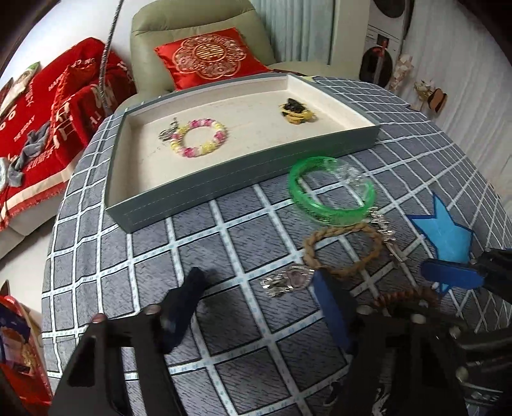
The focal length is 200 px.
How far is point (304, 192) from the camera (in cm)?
16.5
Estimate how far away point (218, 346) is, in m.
0.098
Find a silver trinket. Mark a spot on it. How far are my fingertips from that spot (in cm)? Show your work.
Where the fingertips would meet: pixel (257, 270), depth ~ 13.1 cm
Silver trinket: pixel (296, 277), depth ~ 12.4 cm
Ahead = object depth - fingertip depth = 12.4 - 13.1 = -0.7 cm
Right of the fingertips ~ 2.5 cm
Down from the fingertips ~ 0.4 cm
Total distance = sqrt(ahead**2 + right**2 + down**2) = sqrt((-0.7)**2 + 2.5**2 + 0.4**2) = 2.6 cm
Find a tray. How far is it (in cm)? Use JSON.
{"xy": [256, 122], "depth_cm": 22.9}
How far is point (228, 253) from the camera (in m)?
0.134
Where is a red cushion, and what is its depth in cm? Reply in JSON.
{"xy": [201, 60], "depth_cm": 58.7}
